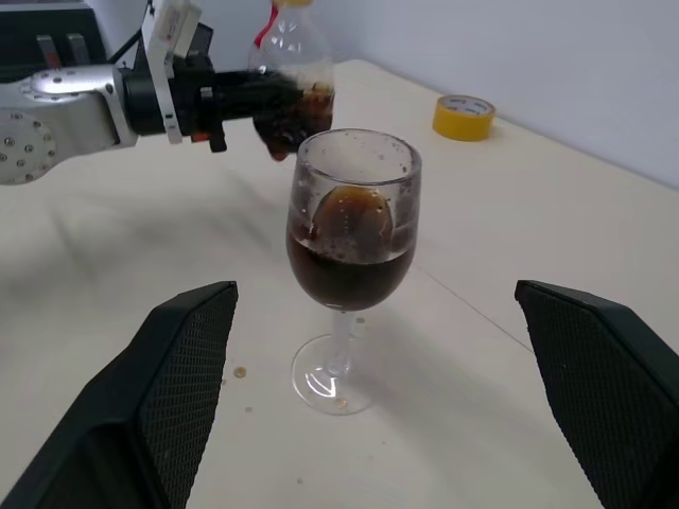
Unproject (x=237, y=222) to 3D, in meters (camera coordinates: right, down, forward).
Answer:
(-0.103, -0.033, 0.439)

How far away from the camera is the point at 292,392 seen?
290 millimetres

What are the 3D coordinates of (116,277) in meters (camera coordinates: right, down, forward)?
(-0.192, 0.021, 0.364)

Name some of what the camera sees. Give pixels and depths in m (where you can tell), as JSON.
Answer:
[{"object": "dark drink", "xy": [348, 271], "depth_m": 0.198}, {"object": "bottle", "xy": [292, 74]}]

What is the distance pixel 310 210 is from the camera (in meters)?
0.19

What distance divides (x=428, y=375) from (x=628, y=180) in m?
0.47

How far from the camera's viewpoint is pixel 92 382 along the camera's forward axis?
0.06 metres

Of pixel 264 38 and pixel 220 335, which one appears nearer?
pixel 220 335

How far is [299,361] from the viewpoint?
0.31m

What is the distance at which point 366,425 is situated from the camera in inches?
10.82

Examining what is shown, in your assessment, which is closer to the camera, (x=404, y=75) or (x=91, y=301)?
(x=91, y=301)

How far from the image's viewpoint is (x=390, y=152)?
20.6cm

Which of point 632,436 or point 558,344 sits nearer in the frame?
point 632,436

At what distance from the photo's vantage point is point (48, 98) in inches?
11.35

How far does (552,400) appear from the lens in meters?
0.09

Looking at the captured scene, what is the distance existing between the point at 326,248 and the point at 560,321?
12.3 centimetres

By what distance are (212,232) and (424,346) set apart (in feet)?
0.77
